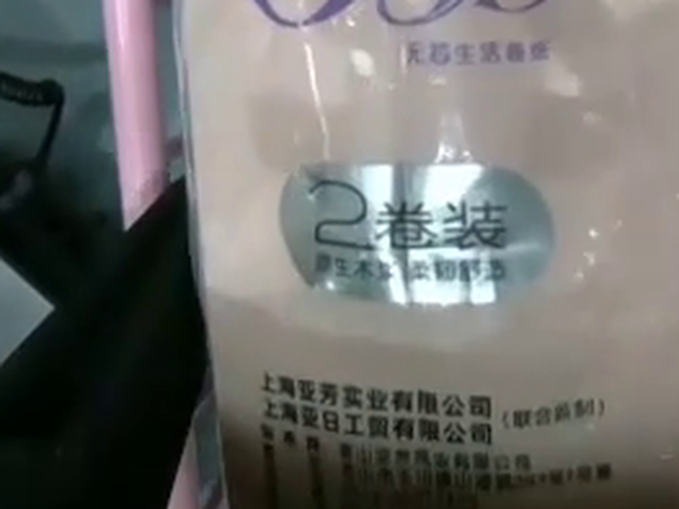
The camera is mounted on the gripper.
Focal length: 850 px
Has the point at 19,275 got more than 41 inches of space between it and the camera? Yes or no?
No.
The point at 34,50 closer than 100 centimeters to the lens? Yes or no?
Yes.
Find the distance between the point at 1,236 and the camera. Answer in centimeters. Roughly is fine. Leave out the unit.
69
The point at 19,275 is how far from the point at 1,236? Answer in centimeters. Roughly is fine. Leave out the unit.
4
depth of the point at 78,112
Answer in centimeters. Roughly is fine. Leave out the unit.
86
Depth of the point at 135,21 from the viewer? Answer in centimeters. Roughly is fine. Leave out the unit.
18
